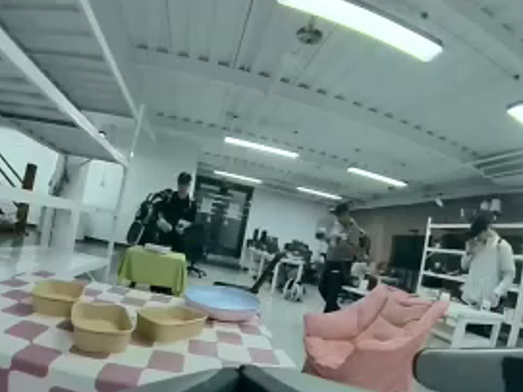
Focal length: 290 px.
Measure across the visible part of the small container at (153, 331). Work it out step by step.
True size ≈ 15.4 cm
Opposite edges: (137, 326), (205, 321)
Size in the image = √((205 − 137)² + (326 − 321)²) = 68 px
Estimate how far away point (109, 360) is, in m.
0.46
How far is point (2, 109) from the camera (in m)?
1.26
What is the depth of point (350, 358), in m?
1.35
